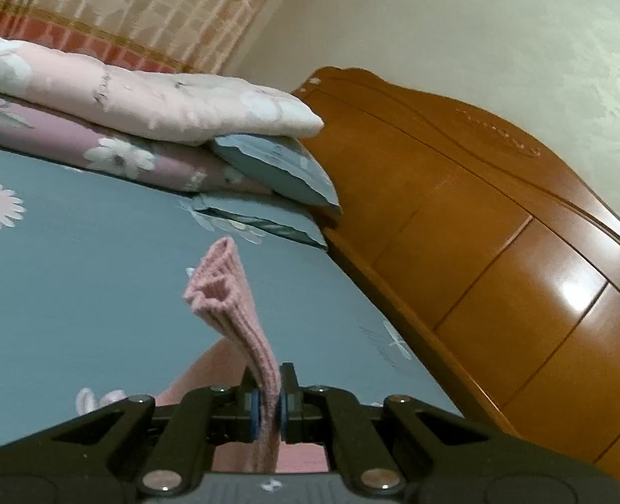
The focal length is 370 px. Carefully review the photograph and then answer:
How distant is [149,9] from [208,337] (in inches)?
78.41

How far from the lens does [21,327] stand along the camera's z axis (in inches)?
10.83

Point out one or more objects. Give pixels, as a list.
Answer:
- pink ribbed cuff (226, 291)

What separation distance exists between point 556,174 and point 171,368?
0.995 metres

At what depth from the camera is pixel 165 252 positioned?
0.571 meters

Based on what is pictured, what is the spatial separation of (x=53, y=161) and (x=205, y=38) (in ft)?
5.444

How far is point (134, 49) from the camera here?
5.469 feet

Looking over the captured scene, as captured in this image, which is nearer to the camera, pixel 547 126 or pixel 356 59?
pixel 547 126

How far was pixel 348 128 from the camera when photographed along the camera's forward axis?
1.337 m

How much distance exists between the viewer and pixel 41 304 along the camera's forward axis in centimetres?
31.6

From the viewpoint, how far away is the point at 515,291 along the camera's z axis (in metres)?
0.771

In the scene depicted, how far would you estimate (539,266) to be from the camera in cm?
75.7

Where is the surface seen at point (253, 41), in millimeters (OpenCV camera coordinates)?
(-321, -1343, 2052)

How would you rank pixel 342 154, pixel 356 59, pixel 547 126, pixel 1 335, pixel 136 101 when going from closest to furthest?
pixel 1 335 → pixel 136 101 → pixel 547 126 → pixel 342 154 → pixel 356 59

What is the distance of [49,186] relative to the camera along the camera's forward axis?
0.517 m

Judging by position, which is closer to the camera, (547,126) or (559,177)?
(559,177)

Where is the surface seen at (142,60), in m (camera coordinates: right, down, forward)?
(-0.910, -1.110, 1.736)

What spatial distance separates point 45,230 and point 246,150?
49.7cm
